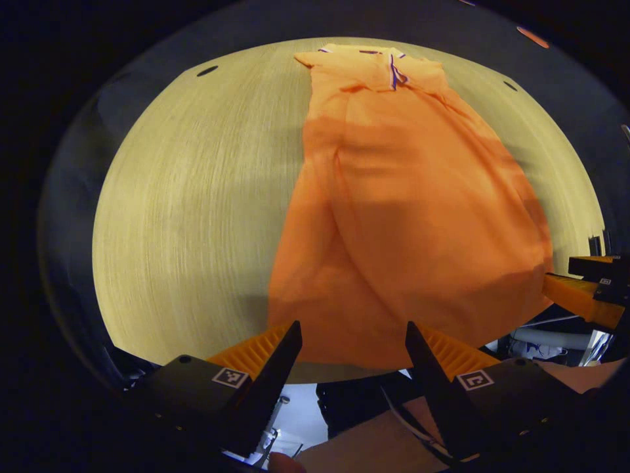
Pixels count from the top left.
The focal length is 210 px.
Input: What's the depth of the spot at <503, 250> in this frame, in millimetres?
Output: Depth: 164 millimetres.
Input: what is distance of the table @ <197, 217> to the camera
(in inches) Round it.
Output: Close to 8 inches.
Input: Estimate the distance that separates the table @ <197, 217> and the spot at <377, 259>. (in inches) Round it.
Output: I get 8 inches.
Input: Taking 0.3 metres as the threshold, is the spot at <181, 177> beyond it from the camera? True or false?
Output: false
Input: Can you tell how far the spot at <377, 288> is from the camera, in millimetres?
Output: That's 171 millimetres.
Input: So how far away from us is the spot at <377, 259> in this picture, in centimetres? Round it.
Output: Roughly 18 centimetres.
